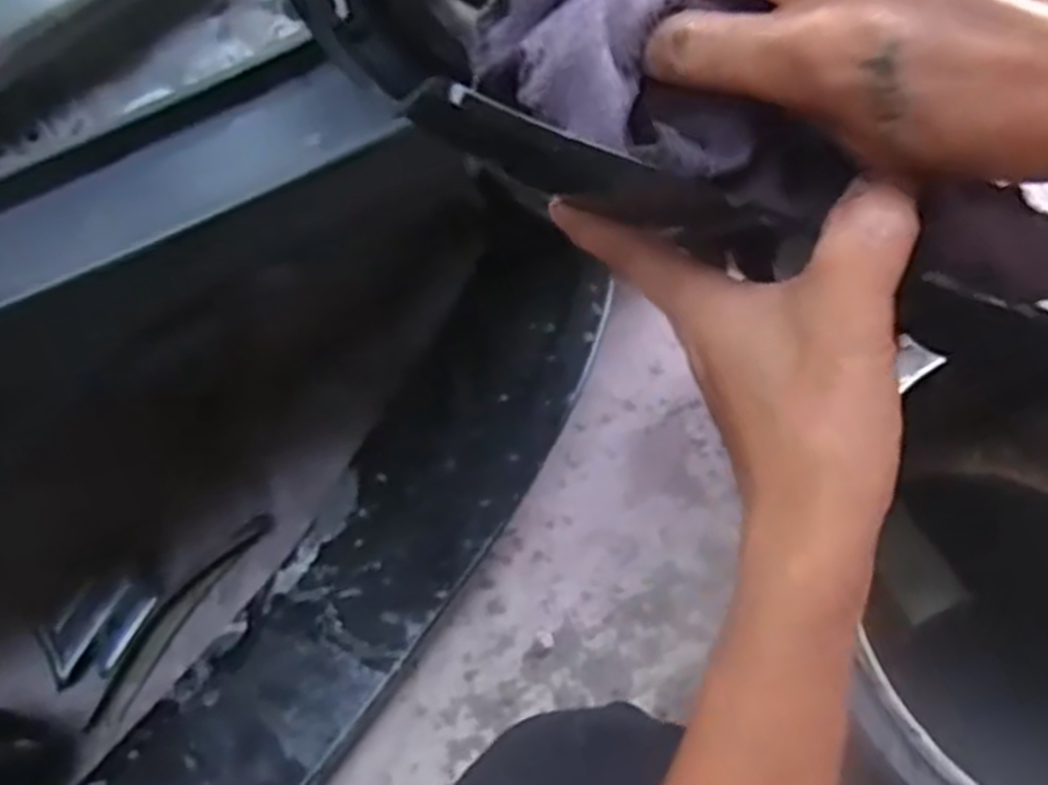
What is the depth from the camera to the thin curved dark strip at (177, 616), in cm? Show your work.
Edges: (254, 516), (85, 732)
Real size parallel to the image plane ≈ 26.3 cm
Size in pixels = √((254 - 85)² + (732 - 516)²) = 274 px
Focal length ≈ 930 px
Depth = focal length · real size / size in pixels = 930 · 26.3 / 274 = 89.3 cm
